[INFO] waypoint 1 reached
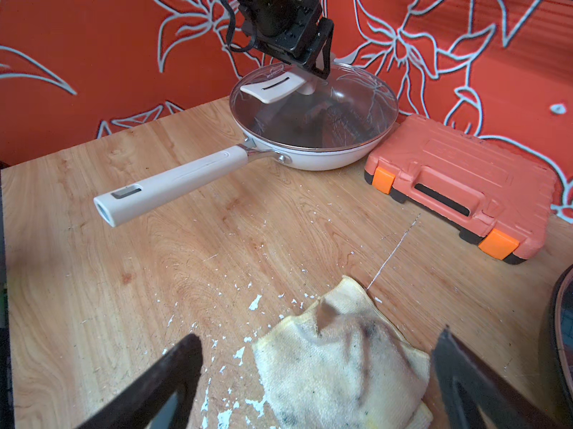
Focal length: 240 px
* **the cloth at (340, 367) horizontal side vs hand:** right
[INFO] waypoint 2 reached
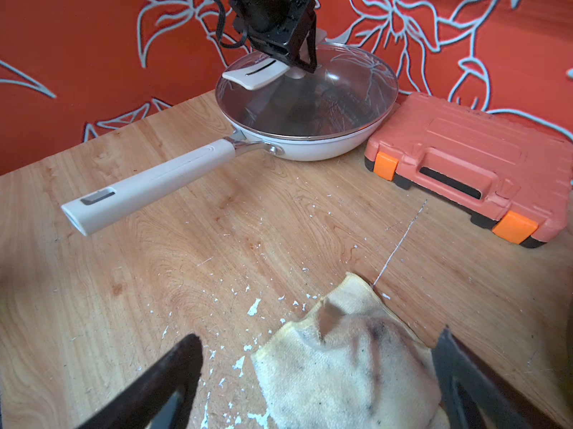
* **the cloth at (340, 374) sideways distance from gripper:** 19 mm to the right
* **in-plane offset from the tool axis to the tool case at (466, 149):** 220 mm to the right, 2 mm up
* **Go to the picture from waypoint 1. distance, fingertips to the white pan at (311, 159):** 306 mm
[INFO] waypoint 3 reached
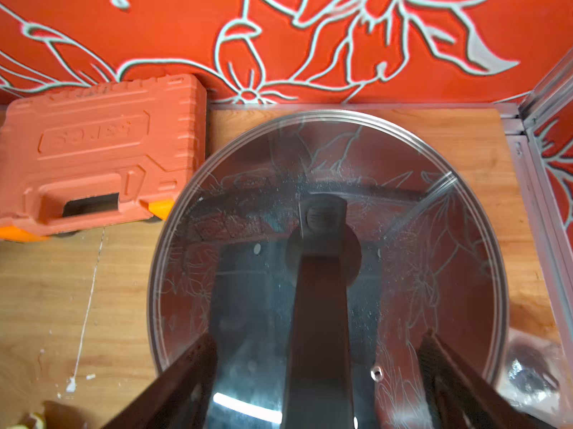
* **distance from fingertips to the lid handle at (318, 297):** 45 mm
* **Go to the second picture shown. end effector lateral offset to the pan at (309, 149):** 17 mm to the left
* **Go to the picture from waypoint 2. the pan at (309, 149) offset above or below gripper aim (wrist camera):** 5 mm up
